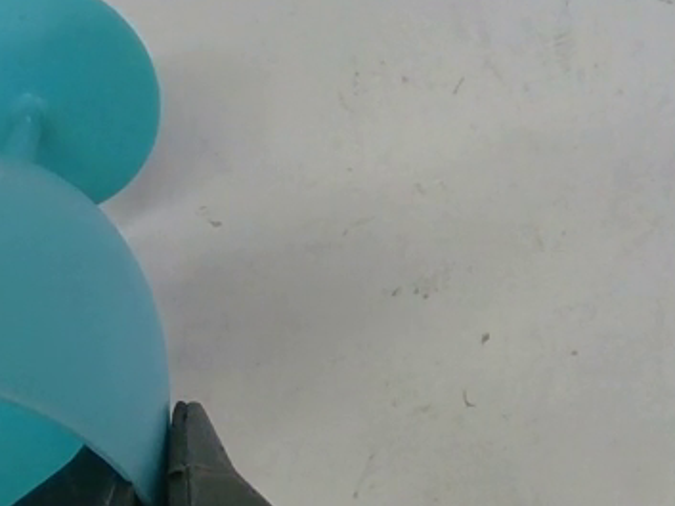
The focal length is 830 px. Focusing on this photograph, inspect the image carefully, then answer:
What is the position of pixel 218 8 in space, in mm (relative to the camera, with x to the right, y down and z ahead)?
(-53, -106, 367)

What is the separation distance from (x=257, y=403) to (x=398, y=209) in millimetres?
107

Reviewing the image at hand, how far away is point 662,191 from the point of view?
411mm

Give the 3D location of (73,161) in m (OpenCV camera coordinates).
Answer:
(-0.076, -0.027, 0.232)

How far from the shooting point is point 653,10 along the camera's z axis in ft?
1.362

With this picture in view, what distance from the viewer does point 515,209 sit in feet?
1.291

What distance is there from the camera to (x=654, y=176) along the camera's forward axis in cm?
41.0

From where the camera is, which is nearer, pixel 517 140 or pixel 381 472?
pixel 381 472

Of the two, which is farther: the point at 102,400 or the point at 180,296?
the point at 180,296

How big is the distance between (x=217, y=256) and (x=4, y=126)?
14.8cm

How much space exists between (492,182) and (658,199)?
79 mm

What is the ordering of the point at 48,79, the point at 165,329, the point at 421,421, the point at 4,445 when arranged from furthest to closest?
1. the point at 421,421
2. the point at 165,329
3. the point at 48,79
4. the point at 4,445

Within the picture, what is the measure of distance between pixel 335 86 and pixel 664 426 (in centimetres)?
21.7

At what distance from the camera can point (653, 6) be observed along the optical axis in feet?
1.362

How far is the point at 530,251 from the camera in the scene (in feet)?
1.293

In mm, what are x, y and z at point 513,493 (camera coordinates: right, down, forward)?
(78, 110, 385)

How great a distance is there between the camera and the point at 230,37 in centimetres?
36.7

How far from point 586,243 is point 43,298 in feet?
1.088

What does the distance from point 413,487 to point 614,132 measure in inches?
7.30

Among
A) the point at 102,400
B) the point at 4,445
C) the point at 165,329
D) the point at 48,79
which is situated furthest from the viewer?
the point at 165,329

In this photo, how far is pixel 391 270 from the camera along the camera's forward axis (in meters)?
0.378

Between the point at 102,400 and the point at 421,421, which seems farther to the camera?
the point at 421,421

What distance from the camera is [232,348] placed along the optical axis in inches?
14.12
